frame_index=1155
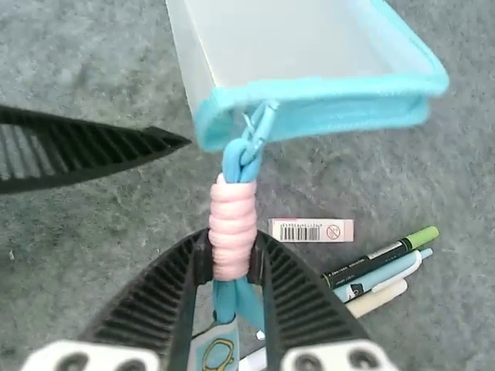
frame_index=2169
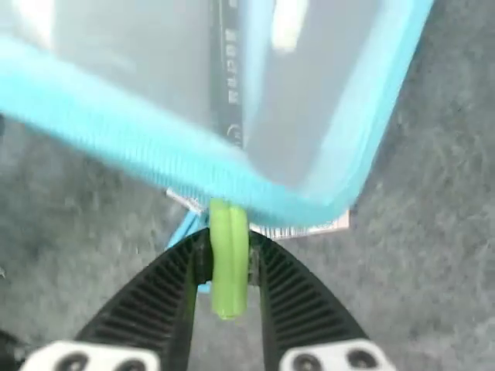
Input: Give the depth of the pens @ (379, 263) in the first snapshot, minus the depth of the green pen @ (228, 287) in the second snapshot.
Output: 0.131 m.
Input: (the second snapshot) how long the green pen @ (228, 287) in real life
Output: Around 0.042 m.
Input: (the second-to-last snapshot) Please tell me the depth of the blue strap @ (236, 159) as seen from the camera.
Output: Around 0.118 m.
